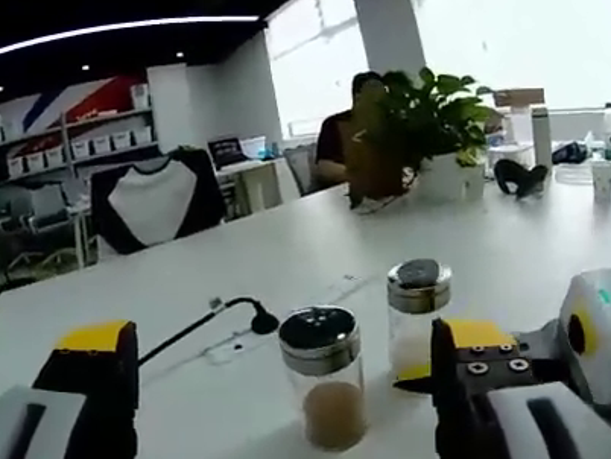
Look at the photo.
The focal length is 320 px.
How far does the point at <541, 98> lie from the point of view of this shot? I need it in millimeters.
1296 millimeters
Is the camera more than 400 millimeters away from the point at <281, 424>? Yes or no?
no
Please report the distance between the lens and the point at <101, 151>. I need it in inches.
150.7 inches
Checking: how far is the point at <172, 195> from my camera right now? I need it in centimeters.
99.5 centimeters
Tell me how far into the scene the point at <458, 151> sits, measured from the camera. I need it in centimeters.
77.4 centimeters
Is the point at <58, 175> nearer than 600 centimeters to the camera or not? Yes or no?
yes
